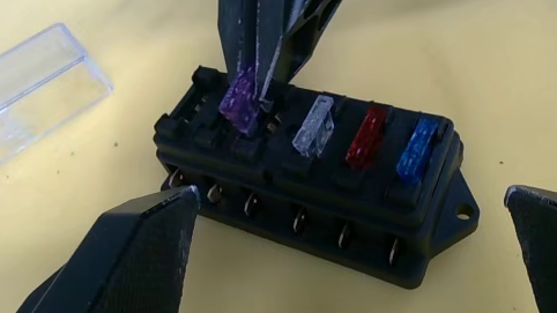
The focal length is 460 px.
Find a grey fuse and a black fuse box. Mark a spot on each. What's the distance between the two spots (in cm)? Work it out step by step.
Grey fuse: pixel (318, 125), depth: about 13.2 cm
Black fuse box: pixel (377, 225), depth: about 12.7 cm
Difference in the image plane: about 3.3 cm
Depth difference = 13.2 - 12.7 = 0.5 cm
Straight-line distance = sqrt(difference in the image plane^2 + depth difference^2) = sqrt(3.3^2 + 0.5^2) = 3.3 cm
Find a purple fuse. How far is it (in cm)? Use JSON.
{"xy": [238, 106], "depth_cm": 12.6}
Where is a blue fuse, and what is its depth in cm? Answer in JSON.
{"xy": [416, 156], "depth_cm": 12.5}
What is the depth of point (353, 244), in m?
0.141
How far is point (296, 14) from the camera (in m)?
0.115
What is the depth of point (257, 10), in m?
0.122
